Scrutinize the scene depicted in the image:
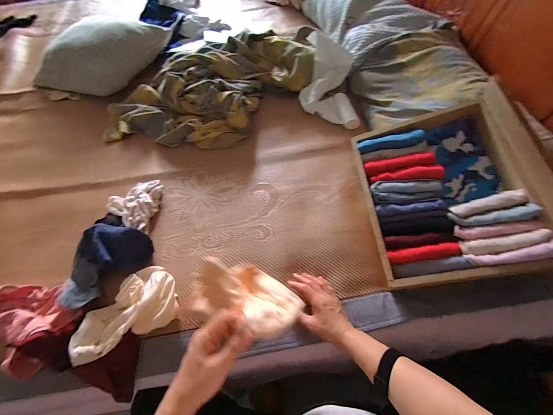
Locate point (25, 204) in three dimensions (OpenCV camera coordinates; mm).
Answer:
(-690, -7, 707)

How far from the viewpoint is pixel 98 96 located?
0.971 m

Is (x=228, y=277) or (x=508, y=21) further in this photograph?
(x=508, y=21)

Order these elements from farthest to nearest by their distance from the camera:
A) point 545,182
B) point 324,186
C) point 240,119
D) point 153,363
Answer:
point 240,119, point 324,186, point 153,363, point 545,182

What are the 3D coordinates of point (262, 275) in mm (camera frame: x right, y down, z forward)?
(-29, 139, 527)

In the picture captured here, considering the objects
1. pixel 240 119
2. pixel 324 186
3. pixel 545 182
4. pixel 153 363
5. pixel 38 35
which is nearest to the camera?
pixel 545 182

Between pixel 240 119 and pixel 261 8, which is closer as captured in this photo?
pixel 240 119

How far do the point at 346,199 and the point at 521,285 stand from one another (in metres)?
0.389

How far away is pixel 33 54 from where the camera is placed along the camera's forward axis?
1.172m

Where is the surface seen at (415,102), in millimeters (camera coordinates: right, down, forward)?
(395, -297, 729)

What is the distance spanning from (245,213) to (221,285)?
0.230 metres

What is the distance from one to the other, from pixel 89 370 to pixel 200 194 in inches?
17.26

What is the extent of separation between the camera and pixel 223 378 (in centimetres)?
32.1

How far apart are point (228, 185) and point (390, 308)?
1.625ft

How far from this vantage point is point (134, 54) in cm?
99.0

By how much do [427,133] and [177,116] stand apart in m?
0.736

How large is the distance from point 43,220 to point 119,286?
14.99 inches

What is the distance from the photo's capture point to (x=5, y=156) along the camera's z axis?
0.841 m

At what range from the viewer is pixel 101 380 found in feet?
1.646

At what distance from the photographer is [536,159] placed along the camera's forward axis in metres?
0.459

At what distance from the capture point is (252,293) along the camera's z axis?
0.502 metres

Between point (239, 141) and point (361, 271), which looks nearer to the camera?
point (361, 271)

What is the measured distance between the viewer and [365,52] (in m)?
0.853
